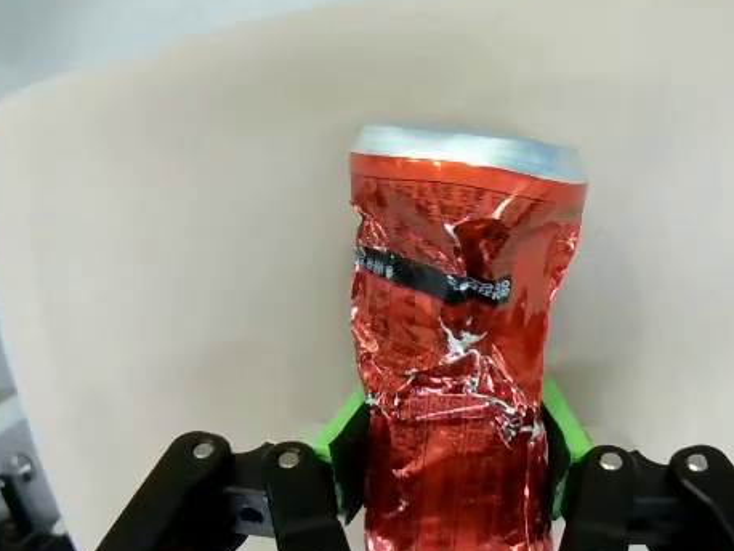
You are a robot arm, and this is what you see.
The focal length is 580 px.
From the viewpoint of this photo, the red can at (x=455, y=401) is 11.9 cm away.
The distance from the spot at pixel (x=677, y=372) to the red can at (x=455, y=401) is 8.0 cm.
The offset in depth of the spot at pixel (x=48, y=32) relative to the spot at pixel (x=68, y=329) is 88.3 cm.
The direct distance between the spot at pixel (x=68, y=329) and the spot at pixel (x=710, y=79) works out to 22.0 cm.
Given the spot at pixel (x=409, y=327) and the spot at pixel (x=677, y=372), the farther one from the lens is the spot at pixel (x=677, y=372).
Seen from the camera, of the spot at pixel (x=710, y=79) and the spot at pixel (x=20, y=50) the further one is the spot at pixel (x=20, y=50).
